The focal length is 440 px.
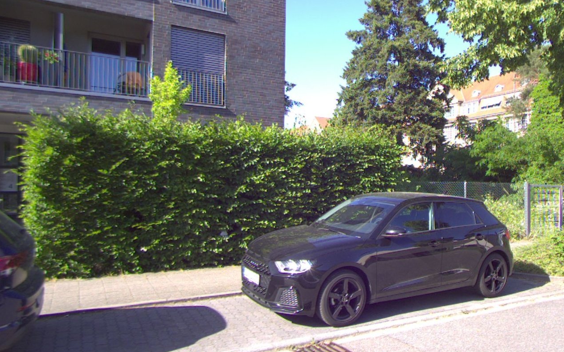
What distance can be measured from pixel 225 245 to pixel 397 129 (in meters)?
28.7

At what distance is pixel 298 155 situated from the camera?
8707mm

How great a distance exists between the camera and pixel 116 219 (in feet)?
24.7

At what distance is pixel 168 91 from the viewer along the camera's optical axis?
10.3m

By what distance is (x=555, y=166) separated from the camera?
58.4 feet

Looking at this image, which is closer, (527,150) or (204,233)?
(204,233)

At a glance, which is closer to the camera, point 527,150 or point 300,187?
point 300,187

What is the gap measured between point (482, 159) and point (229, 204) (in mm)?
16706

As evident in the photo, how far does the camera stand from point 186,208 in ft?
26.4

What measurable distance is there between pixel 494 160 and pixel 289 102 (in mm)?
34395

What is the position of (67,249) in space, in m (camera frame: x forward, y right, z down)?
(7.31, -3.30, 1.11)

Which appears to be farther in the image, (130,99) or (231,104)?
(231,104)

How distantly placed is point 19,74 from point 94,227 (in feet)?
23.6

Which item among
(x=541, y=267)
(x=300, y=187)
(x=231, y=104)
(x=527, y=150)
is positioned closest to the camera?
(x=541, y=267)

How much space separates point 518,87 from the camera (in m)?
21.5

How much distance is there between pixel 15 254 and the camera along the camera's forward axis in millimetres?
3892

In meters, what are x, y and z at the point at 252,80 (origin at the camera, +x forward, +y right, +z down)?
(14.85, -0.95, -3.04)

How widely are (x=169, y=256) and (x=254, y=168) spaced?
2122 mm

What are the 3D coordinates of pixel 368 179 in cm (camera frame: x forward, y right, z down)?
(928, 186, 8)

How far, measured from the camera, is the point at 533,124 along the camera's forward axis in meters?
19.7

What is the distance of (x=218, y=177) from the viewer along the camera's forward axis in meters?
8.44

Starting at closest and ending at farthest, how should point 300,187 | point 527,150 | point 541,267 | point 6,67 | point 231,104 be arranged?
point 541,267
point 300,187
point 6,67
point 231,104
point 527,150

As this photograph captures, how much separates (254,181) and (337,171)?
1.82m
